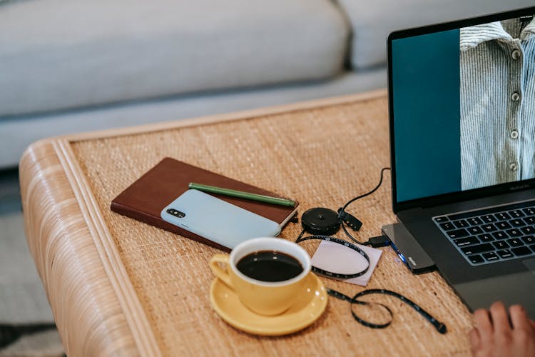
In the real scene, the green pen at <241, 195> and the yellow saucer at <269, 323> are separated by 22 cm, point to point.
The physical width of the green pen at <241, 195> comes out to 1 cm.
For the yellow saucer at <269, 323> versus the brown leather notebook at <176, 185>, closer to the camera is the yellow saucer.
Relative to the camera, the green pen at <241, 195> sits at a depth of 117 cm.
